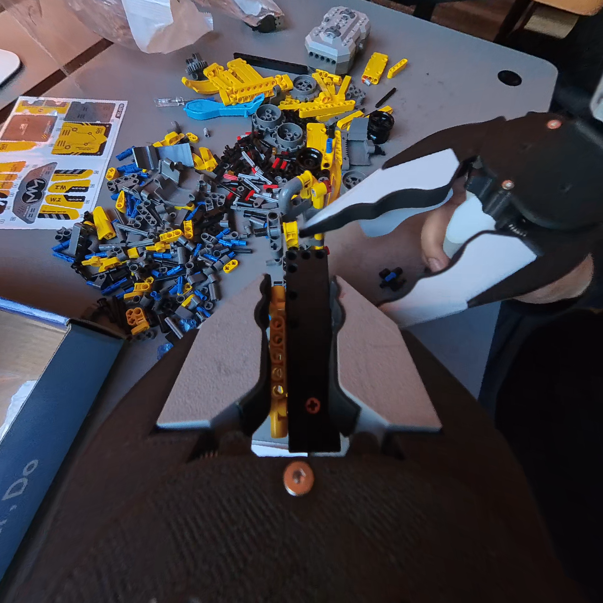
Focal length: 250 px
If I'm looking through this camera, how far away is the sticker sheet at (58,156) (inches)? 11
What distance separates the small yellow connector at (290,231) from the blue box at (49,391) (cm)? 18
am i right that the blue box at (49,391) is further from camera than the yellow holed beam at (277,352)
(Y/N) Y.
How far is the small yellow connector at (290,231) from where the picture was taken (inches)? 6
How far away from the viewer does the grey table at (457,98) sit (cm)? 35
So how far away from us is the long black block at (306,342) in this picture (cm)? 13
